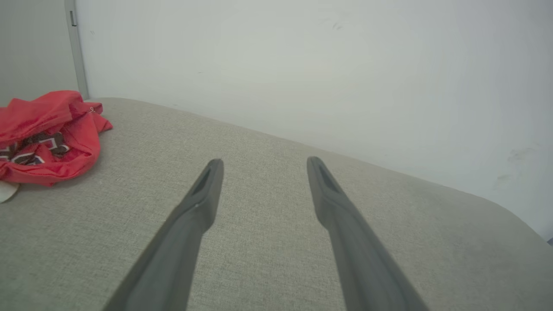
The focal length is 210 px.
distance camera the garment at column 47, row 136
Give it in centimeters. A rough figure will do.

24 centimeters.

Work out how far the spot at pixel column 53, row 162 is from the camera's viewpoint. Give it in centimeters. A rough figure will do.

23 centimeters.

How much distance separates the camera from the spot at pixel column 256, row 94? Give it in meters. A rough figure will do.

0.61 meters.

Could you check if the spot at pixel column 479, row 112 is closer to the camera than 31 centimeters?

No.

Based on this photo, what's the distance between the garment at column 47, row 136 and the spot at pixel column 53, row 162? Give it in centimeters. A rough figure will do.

4 centimeters.

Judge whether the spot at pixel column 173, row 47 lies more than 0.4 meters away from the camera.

Yes.

